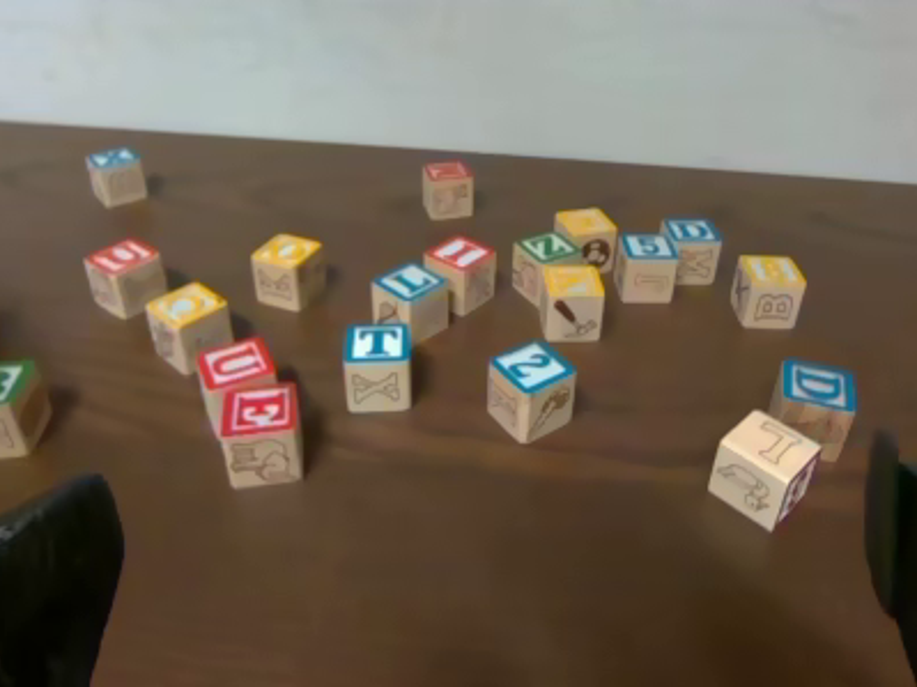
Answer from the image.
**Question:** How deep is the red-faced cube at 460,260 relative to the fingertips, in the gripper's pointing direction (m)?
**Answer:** 0.308 m

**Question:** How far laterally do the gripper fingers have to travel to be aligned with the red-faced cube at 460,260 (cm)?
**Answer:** left: 1.7 cm

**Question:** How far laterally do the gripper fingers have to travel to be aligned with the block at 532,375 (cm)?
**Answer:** right: 1.9 cm

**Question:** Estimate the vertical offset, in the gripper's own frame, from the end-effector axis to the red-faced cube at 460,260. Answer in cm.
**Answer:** down: 9.6 cm

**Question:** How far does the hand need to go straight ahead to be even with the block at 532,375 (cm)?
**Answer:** 21.2 cm

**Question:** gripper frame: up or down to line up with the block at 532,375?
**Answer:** down

